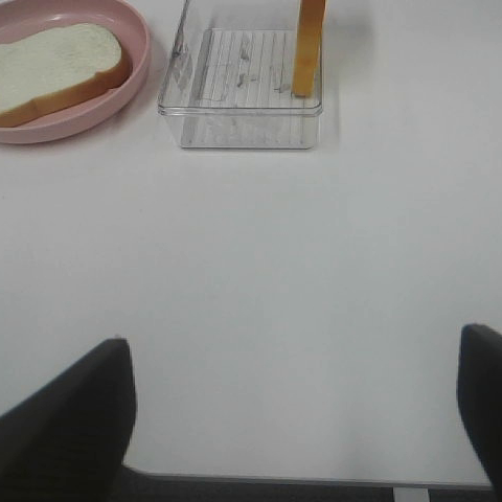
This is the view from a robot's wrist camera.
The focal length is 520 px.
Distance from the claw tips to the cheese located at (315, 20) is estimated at 360 mm.
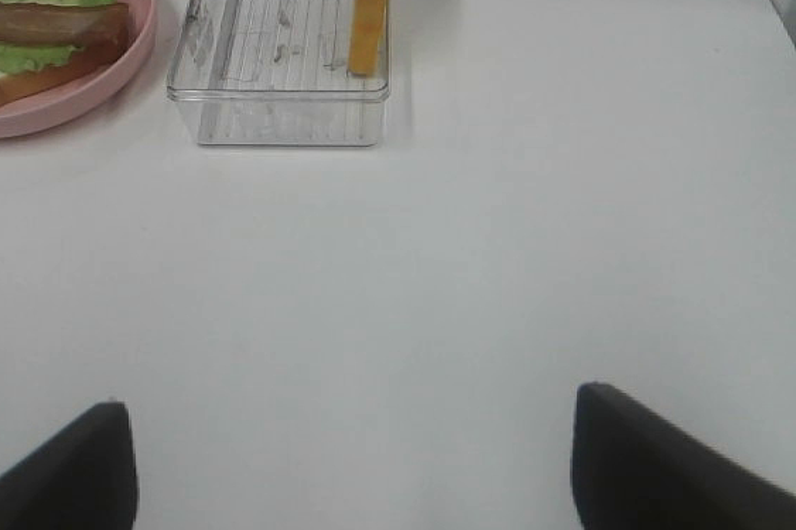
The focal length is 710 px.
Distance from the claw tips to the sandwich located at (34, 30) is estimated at 434 mm.
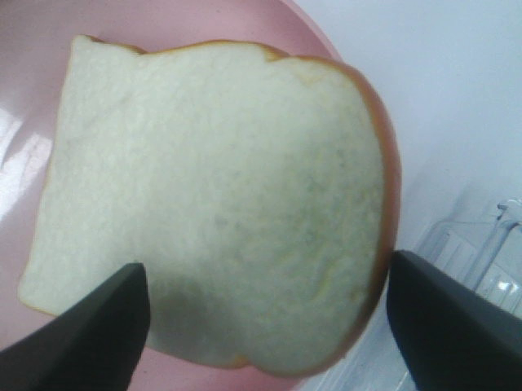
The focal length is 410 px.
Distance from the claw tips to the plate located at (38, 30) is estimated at 131 mm.
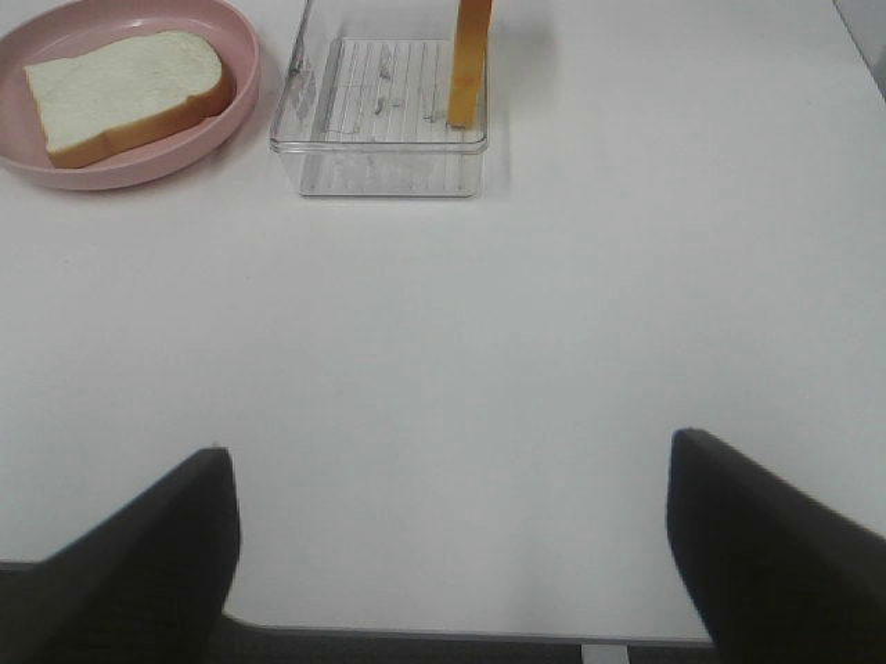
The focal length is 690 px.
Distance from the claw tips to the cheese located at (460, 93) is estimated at 378 mm.
